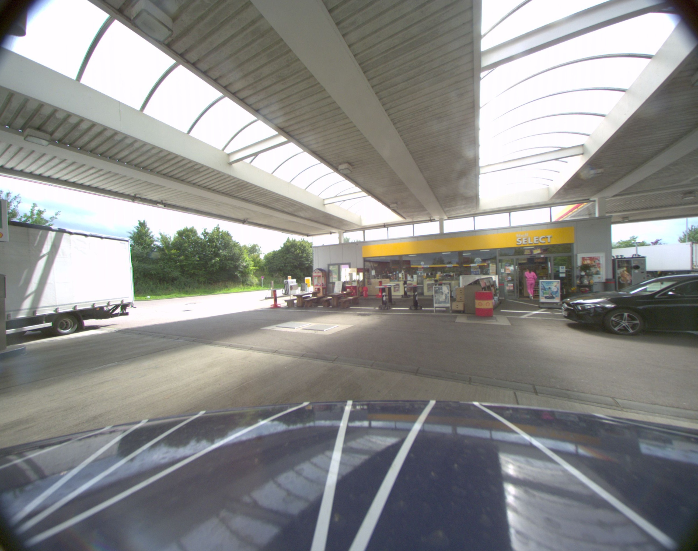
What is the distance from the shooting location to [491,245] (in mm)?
13668

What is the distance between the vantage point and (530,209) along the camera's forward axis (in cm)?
1316

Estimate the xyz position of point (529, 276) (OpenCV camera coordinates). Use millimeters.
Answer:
(9474, -75, 12962)

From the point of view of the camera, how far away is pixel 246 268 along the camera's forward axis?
3546 centimetres

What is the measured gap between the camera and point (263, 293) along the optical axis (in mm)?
28237

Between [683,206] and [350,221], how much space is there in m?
18.6

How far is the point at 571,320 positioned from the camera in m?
6.88

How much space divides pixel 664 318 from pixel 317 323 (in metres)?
9.43

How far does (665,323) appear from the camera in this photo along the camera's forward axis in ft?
18.1

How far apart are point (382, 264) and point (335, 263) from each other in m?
4.79

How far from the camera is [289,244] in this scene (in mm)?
41634

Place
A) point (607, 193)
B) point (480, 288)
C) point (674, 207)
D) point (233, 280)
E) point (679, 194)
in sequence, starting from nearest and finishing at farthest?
point (480, 288)
point (607, 193)
point (679, 194)
point (674, 207)
point (233, 280)

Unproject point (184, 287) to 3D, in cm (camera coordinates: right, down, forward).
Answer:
(-1884, 102, 2781)

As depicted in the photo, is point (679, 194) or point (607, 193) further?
point (679, 194)

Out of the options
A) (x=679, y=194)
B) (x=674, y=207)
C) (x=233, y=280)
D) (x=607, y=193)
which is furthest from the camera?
(x=233, y=280)

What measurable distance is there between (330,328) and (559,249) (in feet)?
47.8

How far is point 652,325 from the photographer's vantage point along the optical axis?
18.6 feet

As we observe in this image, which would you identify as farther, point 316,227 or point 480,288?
point 316,227

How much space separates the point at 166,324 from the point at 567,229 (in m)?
19.4

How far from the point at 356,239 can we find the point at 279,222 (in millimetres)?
52121

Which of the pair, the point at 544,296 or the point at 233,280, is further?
the point at 233,280

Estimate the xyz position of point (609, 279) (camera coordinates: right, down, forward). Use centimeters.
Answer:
(1216, 6, 1150)

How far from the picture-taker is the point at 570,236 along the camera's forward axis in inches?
475
